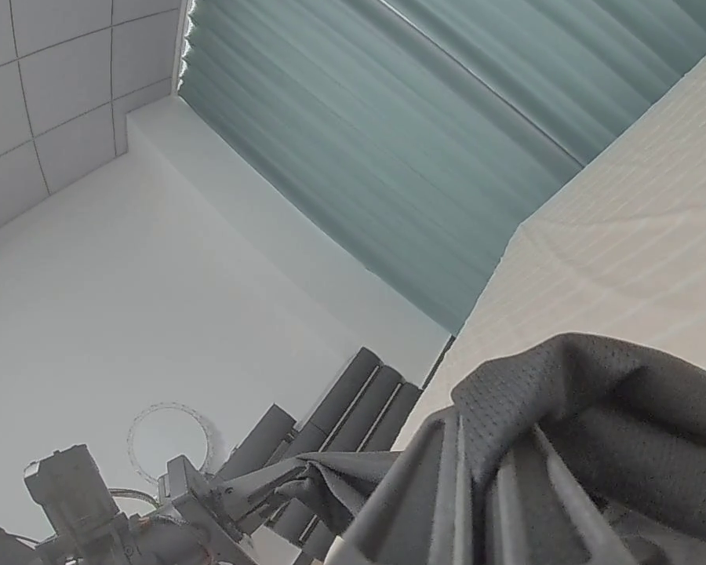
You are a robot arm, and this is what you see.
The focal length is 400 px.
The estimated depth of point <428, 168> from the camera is 2.10 metres.
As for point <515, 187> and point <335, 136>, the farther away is point <335, 136>.
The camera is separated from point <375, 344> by 2.74 metres.
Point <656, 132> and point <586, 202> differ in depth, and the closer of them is point <656, 132>.
